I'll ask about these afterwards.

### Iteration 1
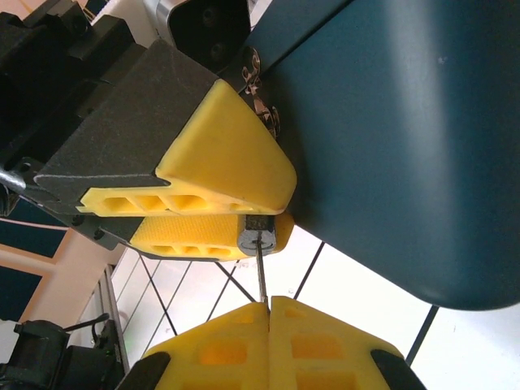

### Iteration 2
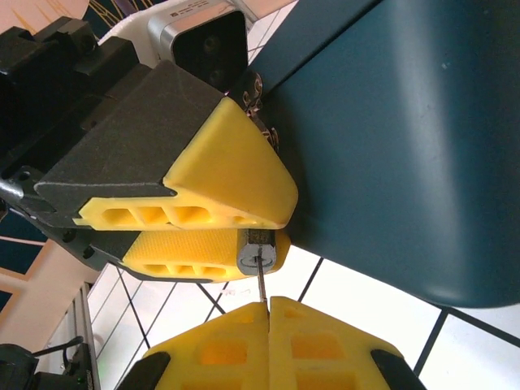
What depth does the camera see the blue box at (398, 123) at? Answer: The blue box at (398, 123) sits about 2.5 inches away.
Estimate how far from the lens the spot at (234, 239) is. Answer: Around 5.0 inches.
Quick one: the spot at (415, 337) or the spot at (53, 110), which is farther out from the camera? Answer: It's the spot at (415, 337).
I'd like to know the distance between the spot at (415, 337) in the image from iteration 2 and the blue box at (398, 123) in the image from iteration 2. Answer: Looks like 6.6 inches.
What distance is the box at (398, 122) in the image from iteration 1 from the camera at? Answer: The box at (398, 122) in the image from iteration 1 sits about 2.3 inches away.
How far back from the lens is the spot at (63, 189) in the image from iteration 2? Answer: Around 3.3 inches.
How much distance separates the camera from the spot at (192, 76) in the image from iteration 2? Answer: Close to 4.0 inches.
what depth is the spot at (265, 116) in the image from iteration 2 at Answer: Around 4.7 inches.
